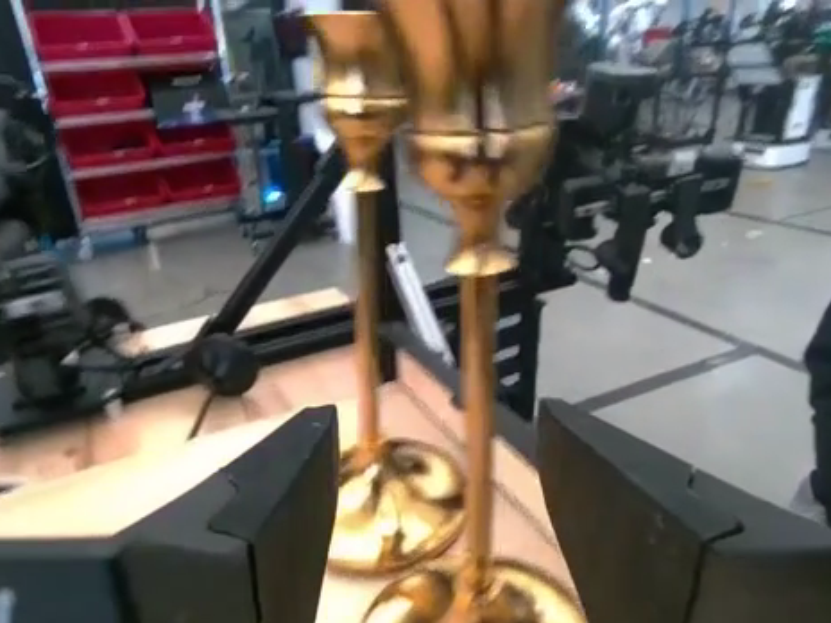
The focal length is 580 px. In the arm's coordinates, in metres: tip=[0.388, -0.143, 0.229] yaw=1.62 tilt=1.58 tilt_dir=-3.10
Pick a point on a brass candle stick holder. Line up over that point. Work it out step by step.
Brass candle stick holder: at (398, 525)
Spot straight below the gripper: (443, 428)
Offset right in the image ~ -0.012 m
Offset up in the image ~ 0.061 m (measured parallel to the ground, though from here the point appears below the landing spot)
Image right, in the arm's axes = (cos(yaw), sin(yaw)) = (cos(1.62), sin(1.62)) = (-0.049, 0.999)
Image up, in the arm's axes = (-sin(yaw), cos(yaw)) = (-0.999, -0.049)
Move = offset right * image right + offset up * image up = -0.012 * (-0.049, 0.999) + 0.061 * (-0.999, -0.049) = (-0.060, -0.015) m
Target = tip + move = (0.388, -0.143) + (-0.060, -0.015) = (0.328, -0.158) m
Distance to move = sqrt((-0.060)**2 + (-0.015)**2) = 0.062 m
Lined up before moving (within 0.02 m)? 0.062 >= 0.02, so no
